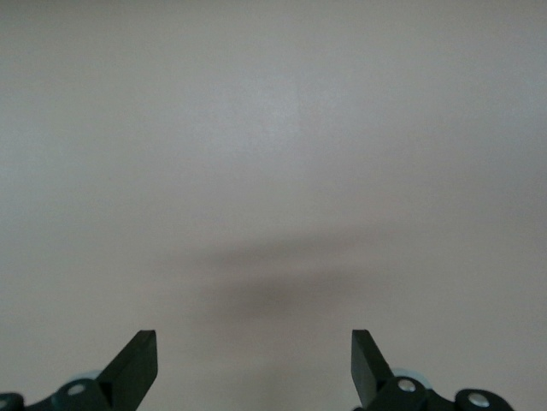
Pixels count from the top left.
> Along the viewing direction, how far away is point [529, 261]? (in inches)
21.4 in.
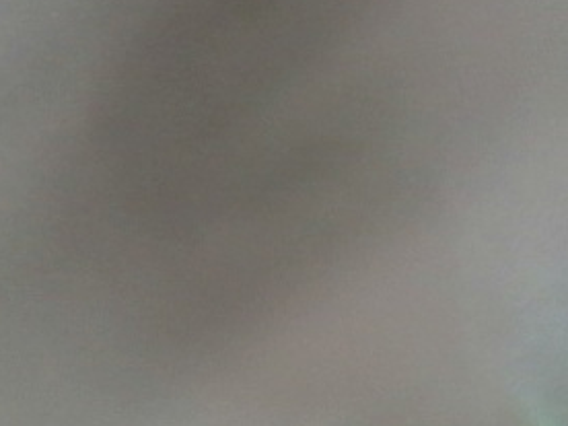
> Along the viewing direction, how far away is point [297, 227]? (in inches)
17.8 in.
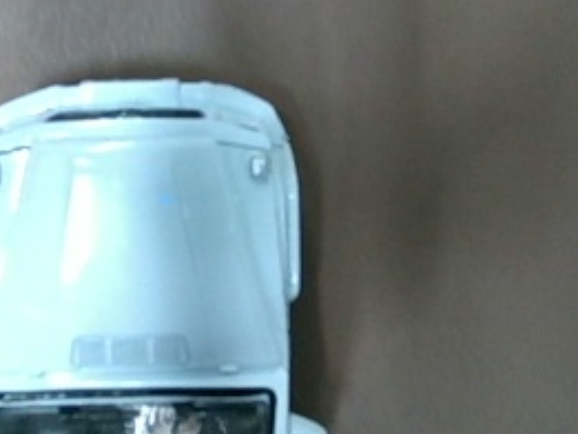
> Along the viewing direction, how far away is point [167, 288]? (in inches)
4.9 in.
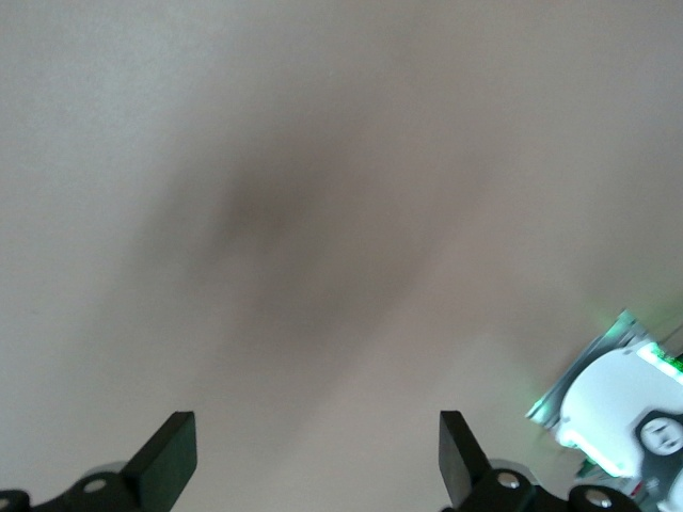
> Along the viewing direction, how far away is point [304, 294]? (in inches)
15.0 in.
